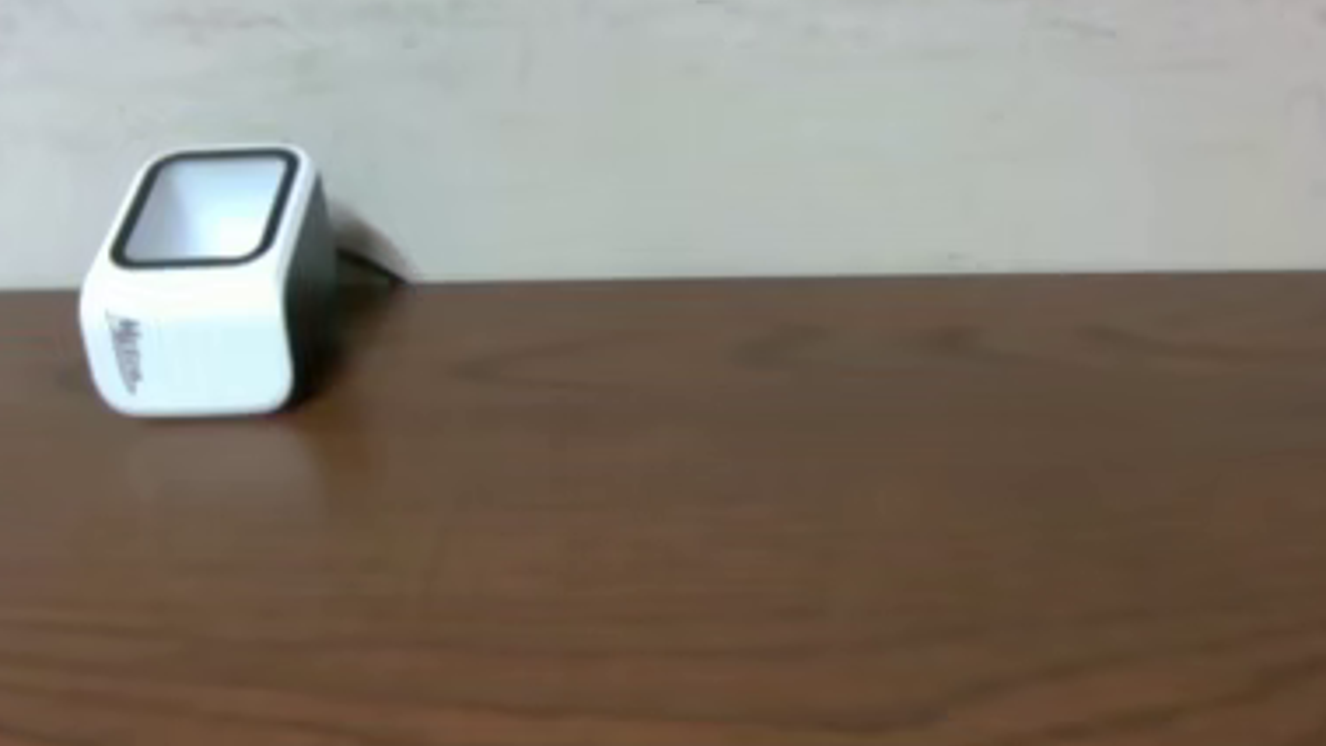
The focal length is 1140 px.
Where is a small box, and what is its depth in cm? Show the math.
Position in the image: (208, 295)
Edges: (85, 281), (334, 281)
Apparent size = 334 − 85 = 249 px
Actual size ≈ 10.2 cm
Depth = focal length × actual size / apparent size = 1140 × 10.2 / 249 = 46.7 cm
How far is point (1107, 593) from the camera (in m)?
0.375
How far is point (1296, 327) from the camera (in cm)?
53.6
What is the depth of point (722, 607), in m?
0.375
